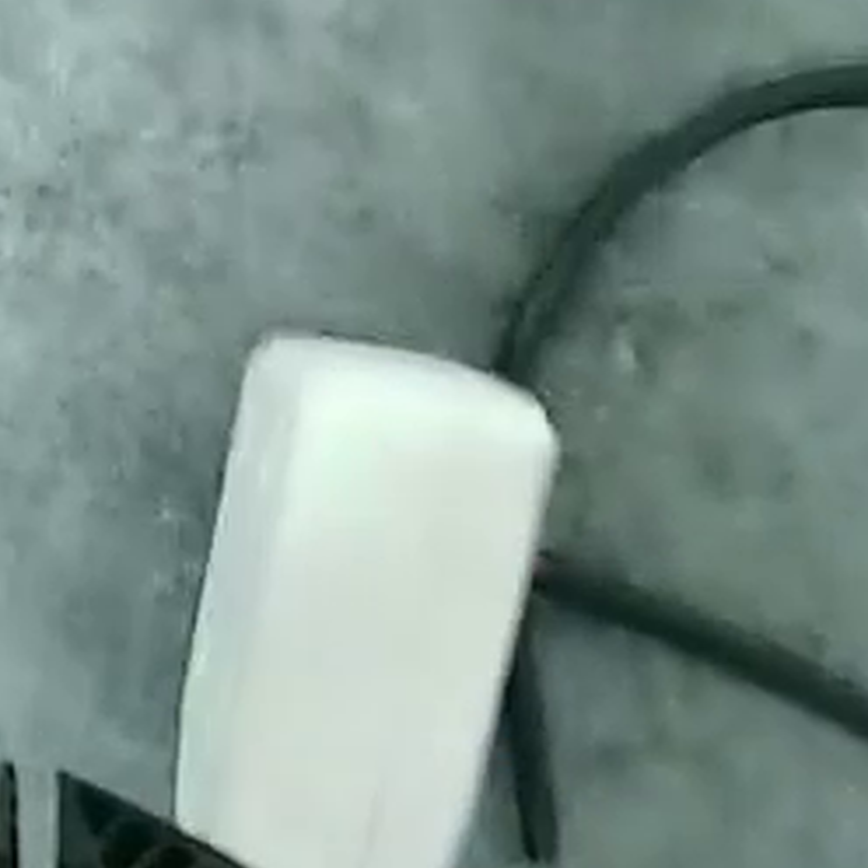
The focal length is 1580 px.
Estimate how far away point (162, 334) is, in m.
0.154
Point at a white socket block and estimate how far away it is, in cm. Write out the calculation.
Pixel: (386, 495)
Endpoints: (202, 611), (502, 679)
Size in pixels = √((502 - 202)² + (679 - 611)²) = 308 px
Real size ≈ 2.8 cm
Distance from the camera = focal length × real size / size in pixels = 1580 × 2.8 / 308 = 14.4 cm
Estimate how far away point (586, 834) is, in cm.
16.3
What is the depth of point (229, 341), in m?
0.155
